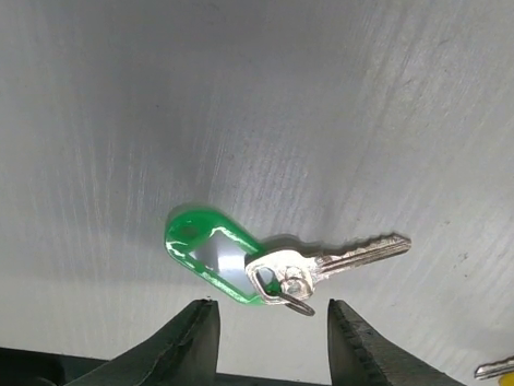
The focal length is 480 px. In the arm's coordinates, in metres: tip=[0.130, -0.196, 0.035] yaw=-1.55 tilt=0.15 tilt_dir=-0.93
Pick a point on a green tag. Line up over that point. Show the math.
Green tag: at (210, 245)
Going straight down, the gripper lands at: (267, 278)
Offset right in the picture ~ -0.017 m
Offset up in the picture ~ 0.014 m
Picture right, in the arm's axes = (cos(yaw), sin(yaw)) = (cos(-1.55), sin(-1.55)) = (0.021, -1.000)
Picture up, in the arm's axes = (-sin(yaw), cos(yaw)) = (1.000, 0.021)
Move = offset right * picture right + offset up * picture up = -0.017 * (0.021, -1.000) + 0.014 * (1.000, 0.021) = (0.014, 0.017) m
Target = tip + move = (0.130, -0.196) + (0.014, 0.017) = (0.144, -0.179) m
Distance to move = sqrt(0.014**2 + 0.017**2) = 0.022 m
Lined up already (within 0.02 m)? 0.022 >= 0.02, so no
